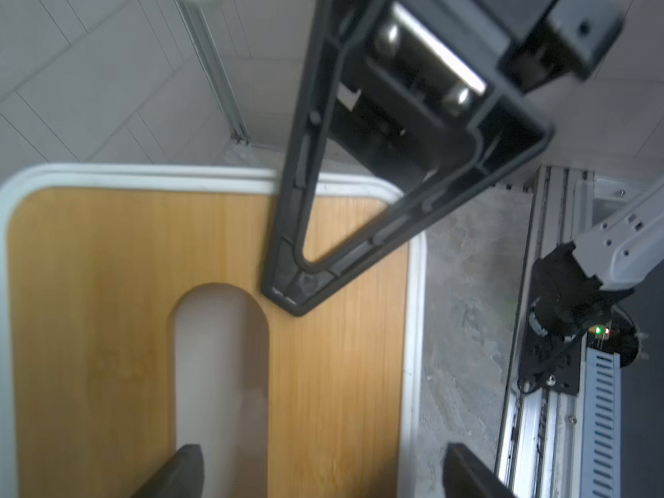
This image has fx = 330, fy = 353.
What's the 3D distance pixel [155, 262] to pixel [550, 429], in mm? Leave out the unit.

525

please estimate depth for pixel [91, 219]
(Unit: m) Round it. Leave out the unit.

0.10

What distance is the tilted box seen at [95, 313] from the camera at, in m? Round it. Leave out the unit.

0.10

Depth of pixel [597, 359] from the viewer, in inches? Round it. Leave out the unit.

19

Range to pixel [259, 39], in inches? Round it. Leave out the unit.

28

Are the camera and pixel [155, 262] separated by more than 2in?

yes

